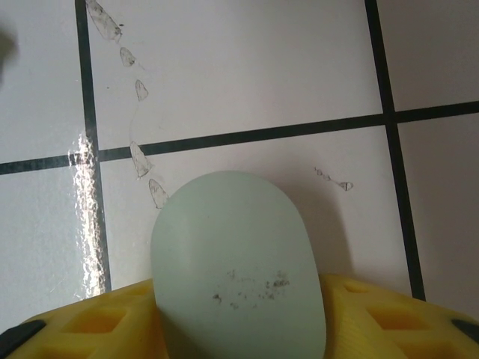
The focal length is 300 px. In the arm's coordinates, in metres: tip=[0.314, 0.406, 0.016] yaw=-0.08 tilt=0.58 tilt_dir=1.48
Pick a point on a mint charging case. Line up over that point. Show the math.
Mint charging case: at (236, 262)
Going straight down, the gripper lands at: (245, 291)
Offset right in the picture ≈ -0.002 m
Offset up in the picture ≈ 0.013 m
Picture right, in the arm's axes = (cos(yaw), sin(yaw)) = (cos(-0.08), sin(-0.08)) = (0.997, -0.080)
Picture up, in the arm's axes = (-sin(yaw), cos(yaw)) = (0.080, 0.997)
Move = offset right · picture right + offset up · picture up = -0.002 · (0.997, -0.080) + 0.013 · (0.080, 0.997) = (-0.001, 0.013) m
New position = tip + move = (0.314, 0.406) + (-0.001, 0.013) = (0.313, 0.419) m
Distance to move = √((-0.001)² + 0.013²) = 0.013 m
Lined up to begin with (within 0.02 m)? 0.013 < 0.02, so yes
